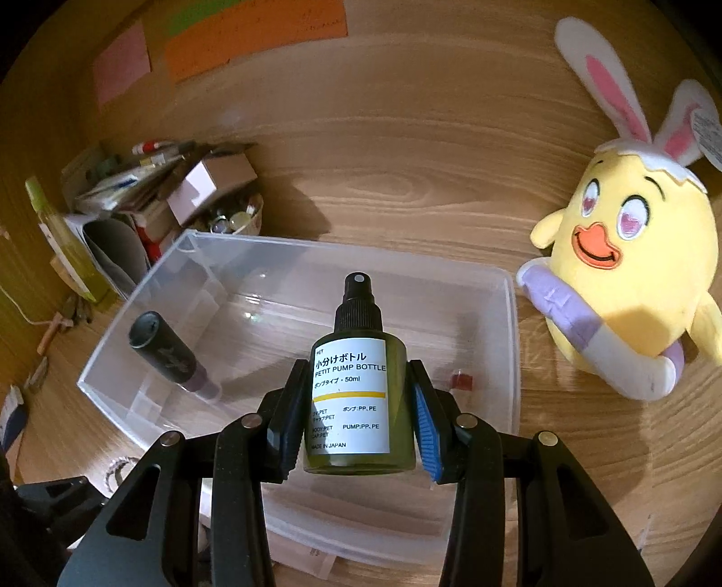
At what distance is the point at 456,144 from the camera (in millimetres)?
205

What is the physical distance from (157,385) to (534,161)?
1.257ft

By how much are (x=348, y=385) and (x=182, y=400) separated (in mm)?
181

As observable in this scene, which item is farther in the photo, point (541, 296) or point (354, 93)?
point (354, 93)

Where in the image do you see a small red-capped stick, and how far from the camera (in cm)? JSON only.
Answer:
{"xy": [460, 379], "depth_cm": 17.2}

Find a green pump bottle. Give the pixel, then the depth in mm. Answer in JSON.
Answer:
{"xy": [352, 398], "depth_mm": 89}

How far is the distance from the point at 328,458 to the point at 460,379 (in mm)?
122

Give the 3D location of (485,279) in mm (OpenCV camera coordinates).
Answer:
(81, -13, 161)

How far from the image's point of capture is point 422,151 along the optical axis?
0.720 feet

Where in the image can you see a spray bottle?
[59, 230]

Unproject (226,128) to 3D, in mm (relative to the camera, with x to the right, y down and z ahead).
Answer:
(-140, -185, 236)

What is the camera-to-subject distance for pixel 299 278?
210 mm

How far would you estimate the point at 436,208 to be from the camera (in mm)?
260

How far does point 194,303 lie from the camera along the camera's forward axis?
22.6cm

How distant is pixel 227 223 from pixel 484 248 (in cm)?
26.7

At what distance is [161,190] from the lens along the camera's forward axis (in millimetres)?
208

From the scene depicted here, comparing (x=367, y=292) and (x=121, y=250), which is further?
(x=121, y=250)

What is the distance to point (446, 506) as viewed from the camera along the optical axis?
0.131 m

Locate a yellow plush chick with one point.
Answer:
[623,280]

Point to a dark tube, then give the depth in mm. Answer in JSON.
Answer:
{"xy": [167, 357], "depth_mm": 128}

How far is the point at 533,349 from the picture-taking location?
19.6 cm

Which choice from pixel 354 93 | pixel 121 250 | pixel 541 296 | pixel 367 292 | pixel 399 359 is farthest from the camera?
pixel 121 250
